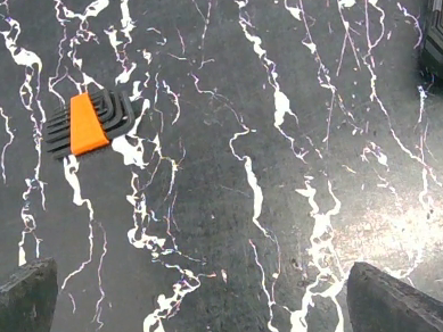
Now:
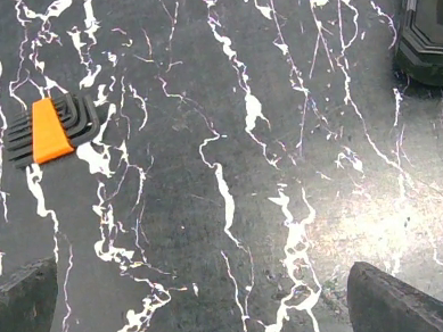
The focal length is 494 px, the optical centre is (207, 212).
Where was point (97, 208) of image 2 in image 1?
[130, 198]
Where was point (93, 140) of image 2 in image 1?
[128, 133]
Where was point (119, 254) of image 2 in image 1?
[151, 241]
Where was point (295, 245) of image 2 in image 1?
[321, 234]
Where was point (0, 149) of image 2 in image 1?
[39, 141]
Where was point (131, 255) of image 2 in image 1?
[163, 242]
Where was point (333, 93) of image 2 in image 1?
[359, 91]
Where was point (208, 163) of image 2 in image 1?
[238, 156]
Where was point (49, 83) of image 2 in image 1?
[86, 79]
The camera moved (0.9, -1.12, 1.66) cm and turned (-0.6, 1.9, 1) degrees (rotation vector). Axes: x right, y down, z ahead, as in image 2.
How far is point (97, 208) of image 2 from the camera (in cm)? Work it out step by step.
In image 1: (130, 198)
Lens distortion: small
With the camera's turn undone = (130, 198) rotated by (0.6, -1.9, -1) degrees = (113, 194)
Disparity in x = 113 − 97 = 16 px
Pixels from centre = 113 − 207 = -94 px
Depth = (focal length × move right − pixels from centre × move ahead) ÷ disparity = (494 × 0.9 − (-94) × 1.66) ÷ 16 = (444.6 − (-156.04)) ÷ 16 = 600.64 ÷ 16 = 37.5 cm
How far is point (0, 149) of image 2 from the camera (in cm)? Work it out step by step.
In image 1: (39, 141)
Lens distortion: small
With the camera's turn undone = (39, 141) rotated by (0.6, -1.9, -1) degrees = (19, 138)
Disparity in x = 19 − 0 = 19 px
Pixels from centre = 19 − 207 = -188 px
Depth = (focal length × move right − pixels from centre × move ahead) ÷ disparity = (494 × 0.9 − (-188) × 1.66) ÷ 19 = (444.6 − (-312.08)) ÷ 19 = 756.68 ÷ 19 = 39.8 cm
